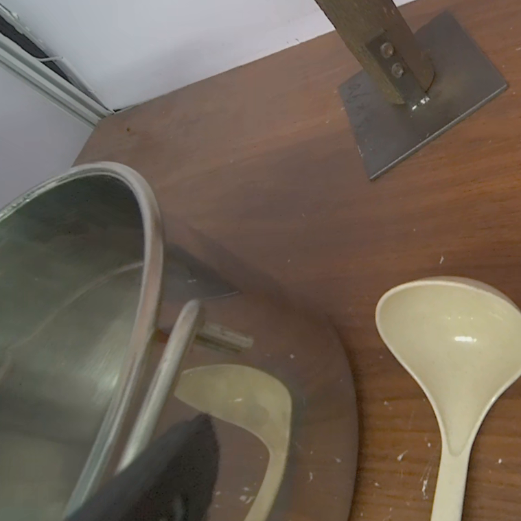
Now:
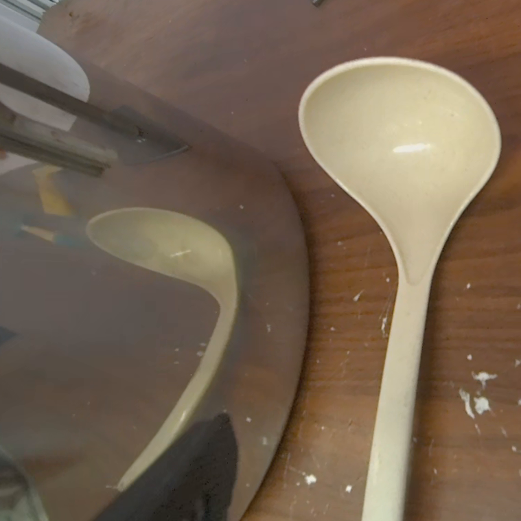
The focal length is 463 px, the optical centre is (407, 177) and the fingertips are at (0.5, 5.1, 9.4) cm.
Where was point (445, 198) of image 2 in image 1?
[484, 382]
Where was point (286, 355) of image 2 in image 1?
[334, 506]
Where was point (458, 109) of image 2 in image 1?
[500, 314]
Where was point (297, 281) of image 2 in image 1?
[346, 435]
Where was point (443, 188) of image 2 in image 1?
[483, 372]
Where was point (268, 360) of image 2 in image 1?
[312, 509]
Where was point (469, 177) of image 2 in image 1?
[505, 367]
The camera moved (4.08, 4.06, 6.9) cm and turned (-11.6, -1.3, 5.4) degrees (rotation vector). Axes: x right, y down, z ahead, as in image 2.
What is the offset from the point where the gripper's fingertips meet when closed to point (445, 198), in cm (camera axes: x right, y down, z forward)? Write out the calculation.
Same point in image 1: (484, 382)
Lens distortion: small, but non-square pixels can throw off triangulation
Depth ≈ 22.0 cm
Right of the camera = (x - centre x) * depth / focal length = (445 - 407) * 22.0 / 463 = 1.8 cm
Down from the camera = (y - centre y) * depth / focal length = (198 - 177) * 22.0 / 463 = 1.0 cm
Offset = (right, down, depth) - fingertips = (1.8, 1.0, 22.0) - (0.5, 5.1, 9.4) = (1.3, -4.1, 12.6) cm
Between the fingers? no
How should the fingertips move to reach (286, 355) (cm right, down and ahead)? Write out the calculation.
Same point in image 1: (334, 506)
Lens distortion: small
With the camera's turn undone = (334, 506) rotated by (11.6, 1.3, -5.4) degrees = (376, 385)
Parallax in x = 376 - 286 = 90 px
Pixels from centre = 376 - 407 = -31 px
Depth = (focal length * move right - pixels from centre * move ahead) / parallax = (463 * 4.08 - (-31) * 6.9) / 90 = (1889.04 - (-213.9)) / 90 = 2102.94 / 90 = 23.4 cm
Right of the camera ≈ -6.1 cm
Down from the camera ≈ 8.4 cm
Offset = (right, down, depth) - fingertips = (-6.1, 8.4, 23.4) - (0.5, 5.1, 9.4) = (-6.6, 3.3, 14.0) cm
Between the fingers? no
